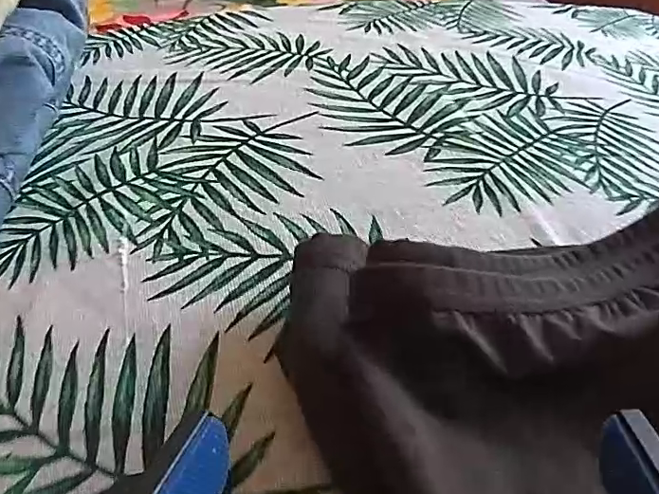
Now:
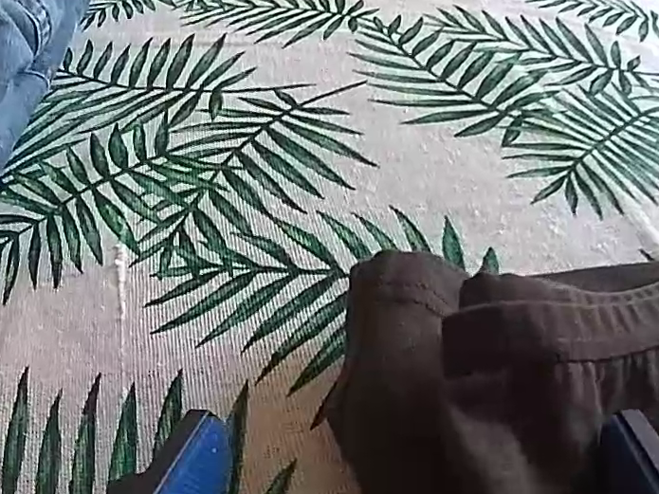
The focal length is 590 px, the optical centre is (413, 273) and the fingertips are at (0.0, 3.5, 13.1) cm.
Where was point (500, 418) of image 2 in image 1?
[394, 348]
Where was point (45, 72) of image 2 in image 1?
[54, 103]
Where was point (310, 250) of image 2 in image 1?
[267, 241]
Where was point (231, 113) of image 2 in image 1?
[208, 138]
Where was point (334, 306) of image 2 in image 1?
[283, 280]
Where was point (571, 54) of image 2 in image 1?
[495, 83]
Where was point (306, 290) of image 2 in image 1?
[264, 269]
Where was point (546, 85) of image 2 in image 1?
[468, 111]
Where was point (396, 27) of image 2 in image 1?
[346, 64]
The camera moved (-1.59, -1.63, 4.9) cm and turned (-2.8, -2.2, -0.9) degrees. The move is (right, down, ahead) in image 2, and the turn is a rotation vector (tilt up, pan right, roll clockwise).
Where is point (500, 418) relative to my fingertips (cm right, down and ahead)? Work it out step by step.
In image 1: (394, 348)
Lens distortion: small
With the camera's turn undone = (394, 348) rotated by (2.8, 2.2, 0.9) degrees = (416, 319)
Disparity in y = 319 - 418 = -99 px
Pixels from centre = 319 - 273 = 46 px
Depth = (focal length × move down - pixels from centre × move ahead) / disparity = (590 × (-1.63) - 46 × 4.9) / (-99) = (-961.7 - 225.4) / (-99) = -1187.1 / (-99) = 12.0 cm
Right of the camera = (x - centre x) × depth / focal length = (500 - 413) × 12.0 / 590 = 1.8 cm
Down from the camera = (y - centre y) × depth / focal length = (418 - 273) × 12.0 / 590 = 2.9 cm
From the fingertips = (right, down, depth) - fingertips = (1.8, 2.9, 12.0) - (0.0, 3.5, 13.1) = (1.8, -0.6, -1.1) cm
Between the fingers? yes
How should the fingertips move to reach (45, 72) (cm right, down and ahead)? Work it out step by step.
In image 1: (54, 103)
Lens distortion: large, but it mostly cancels out here
With the camera's turn undone = (54, 103) rotated by (2.8, 2.2, 0.9) degrees = (82, 70)
Disparity in x = 82 - 45 = 37 px
Pixels from centre = 82 - 413 = -331 px
Depth = (focal length × move right - pixels from centre × move ahead) / disparity = (590 × (-1.59) - (-331) × 4.9) / 37 = (-938.1 - (-1621.9)) / 37 = 683.8 / 37 = 18.5 cm
Right of the camera ≈ -14.2 cm
Down from the camera ≈ -7.7 cm
From the fingertips = (right, down, depth) - fingertips = (-14.2, -7.7, 18.5) - (0.0, 3.5, 13.1) = (-14.2, -11.2, 5.4) cm
Between the fingers? no
